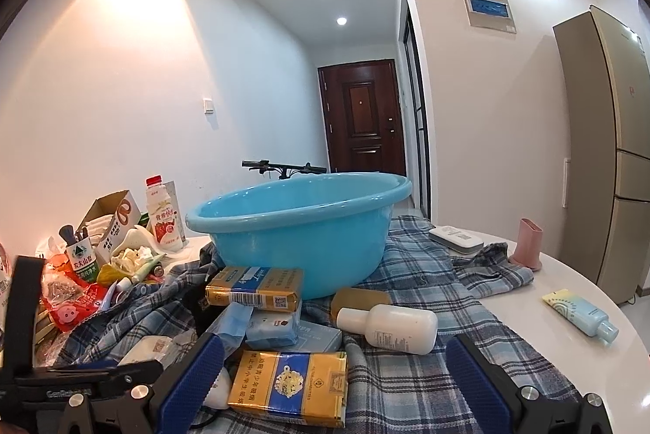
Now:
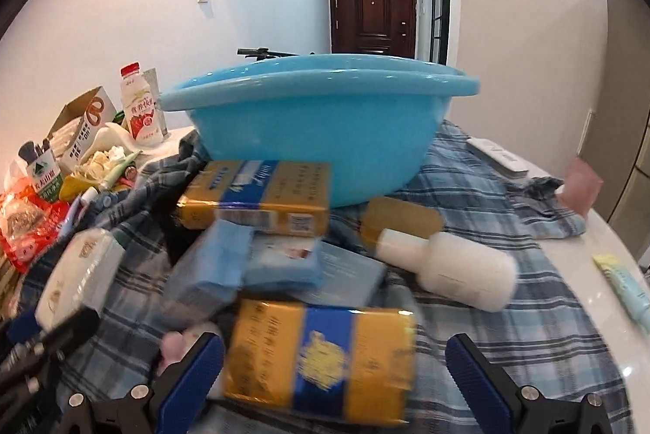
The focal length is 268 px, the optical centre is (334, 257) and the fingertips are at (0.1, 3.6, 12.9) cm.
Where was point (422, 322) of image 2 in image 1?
[366, 364]
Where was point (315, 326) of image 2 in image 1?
[287, 363]
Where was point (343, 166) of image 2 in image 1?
[313, 268]
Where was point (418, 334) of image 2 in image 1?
[361, 371]
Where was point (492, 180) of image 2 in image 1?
[442, 260]
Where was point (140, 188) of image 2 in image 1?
[172, 283]
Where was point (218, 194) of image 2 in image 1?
[231, 284]
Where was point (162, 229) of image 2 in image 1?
[192, 313]
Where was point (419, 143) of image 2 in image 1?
[370, 245]
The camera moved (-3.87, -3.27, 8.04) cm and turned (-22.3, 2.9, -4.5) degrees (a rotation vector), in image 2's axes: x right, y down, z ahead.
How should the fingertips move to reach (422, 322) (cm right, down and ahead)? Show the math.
In image 1: (366, 364)
Lens distortion: small
Without the rotation = (366, 364) rotated by (22.3, -2.9, 4.5) degrees = (346, 256)
Shift in x = 346 − 422 = -76 px
Pixels from centre = 346 − 334 = 12 px
Depth = (focal length × move right − pixels from centre × move ahead) / shift = (268 × (-3.87) − 12 × 8.04) / (-76) = (-1037.16 − 96.48) / (-76) = -1133.64 / (-76) = 14.9 cm
Right of the camera ≈ 5.2 cm
Down from the camera ≈ 3.9 cm
From the fingertips = (right, down, depth) − fingertips = (5.2, 3.9, 14.9) − (0.1, 3.6, 12.9) = (5.1, 0.3, 2.0) cm
Between the fingers? no
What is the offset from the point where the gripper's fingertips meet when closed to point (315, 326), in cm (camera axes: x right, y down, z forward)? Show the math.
In image 1: (287, 363)
Lens distortion: too large to triangulate
Estimated depth ≈ 12.1 cm
Right of the camera = (x − centre x) × depth / focal length = (315 − 334) × 12.1 / 268 = -0.9 cm
Down from the camera = (y − centre y) × depth / focal length = (326 − 257) × 12.1 / 268 = 3.1 cm
From the fingertips = (right, down, depth) − fingertips = (-0.9, 3.1, 12.1) − (0.1, 3.6, 12.9) = (-1.0, -0.5, -0.8) cm
Between the fingers? yes
